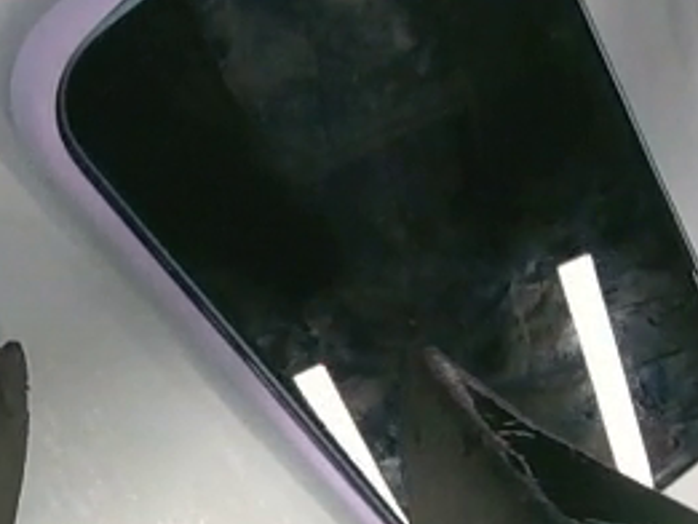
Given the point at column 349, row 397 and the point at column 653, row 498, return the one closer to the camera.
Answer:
The nearer one is the point at column 653, row 498.
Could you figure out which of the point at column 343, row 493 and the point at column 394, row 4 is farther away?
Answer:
Farther: the point at column 343, row 493
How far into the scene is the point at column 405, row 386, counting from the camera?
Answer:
I'd estimate 16.0 centimeters.
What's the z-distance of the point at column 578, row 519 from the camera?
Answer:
I'd estimate 8.7 centimeters.
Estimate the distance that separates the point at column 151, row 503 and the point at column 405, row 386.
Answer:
That's roughly 4.9 centimeters.
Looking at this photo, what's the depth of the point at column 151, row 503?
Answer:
17.4 centimeters from the camera.
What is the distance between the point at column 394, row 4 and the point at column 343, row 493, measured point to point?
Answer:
That's roughly 8.5 centimeters.
